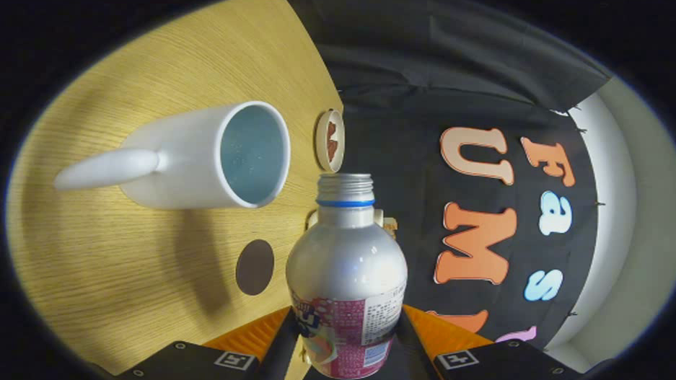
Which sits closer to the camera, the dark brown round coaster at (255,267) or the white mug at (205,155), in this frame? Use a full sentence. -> In this photo, of the dark brown round coaster at (255,267) and the white mug at (205,155), the one closer to the camera is the white mug.
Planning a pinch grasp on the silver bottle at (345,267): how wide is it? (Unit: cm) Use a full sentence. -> The width across the silver bottle at (345,267) works out to 6.4cm.
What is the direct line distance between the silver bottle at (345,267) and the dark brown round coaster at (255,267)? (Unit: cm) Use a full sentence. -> The Euclidean distance from the silver bottle at (345,267) to the dark brown round coaster at (255,267) measures 26.0cm.
